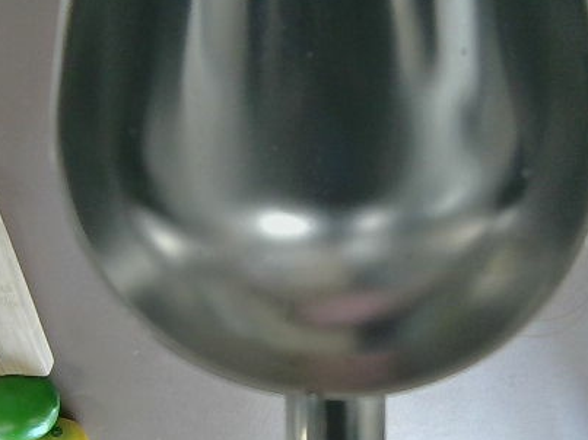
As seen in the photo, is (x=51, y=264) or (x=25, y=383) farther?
(x=25, y=383)

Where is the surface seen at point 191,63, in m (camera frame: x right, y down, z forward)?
(-0.015, -0.023, 0.101)

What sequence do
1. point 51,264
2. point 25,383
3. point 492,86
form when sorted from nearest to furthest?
point 492,86 < point 51,264 < point 25,383

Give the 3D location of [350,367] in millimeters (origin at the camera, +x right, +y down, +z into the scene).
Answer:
(8, 21, 96)

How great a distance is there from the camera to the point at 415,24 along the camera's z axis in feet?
0.349

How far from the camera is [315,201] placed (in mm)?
94

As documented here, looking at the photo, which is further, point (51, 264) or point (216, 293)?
point (51, 264)

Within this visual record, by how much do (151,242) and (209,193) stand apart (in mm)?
12

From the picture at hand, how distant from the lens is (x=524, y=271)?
5.68 inches

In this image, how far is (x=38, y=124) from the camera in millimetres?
377

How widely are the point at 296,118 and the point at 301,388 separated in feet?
0.124

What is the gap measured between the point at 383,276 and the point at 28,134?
1.091ft

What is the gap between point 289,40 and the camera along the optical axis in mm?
99

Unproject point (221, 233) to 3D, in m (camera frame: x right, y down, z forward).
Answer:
(-0.010, 0.002, 0.094)

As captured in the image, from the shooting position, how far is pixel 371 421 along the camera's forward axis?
85 mm

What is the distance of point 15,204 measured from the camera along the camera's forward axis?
1.354 feet

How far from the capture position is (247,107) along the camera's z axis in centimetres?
9.7

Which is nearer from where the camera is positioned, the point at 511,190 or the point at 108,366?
the point at 511,190

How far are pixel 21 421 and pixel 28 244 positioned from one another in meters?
0.142

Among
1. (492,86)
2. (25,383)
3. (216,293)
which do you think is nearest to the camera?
(216,293)

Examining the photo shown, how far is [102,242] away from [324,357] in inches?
1.53

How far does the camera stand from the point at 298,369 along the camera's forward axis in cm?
9.3

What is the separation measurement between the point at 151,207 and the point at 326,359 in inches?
1.32
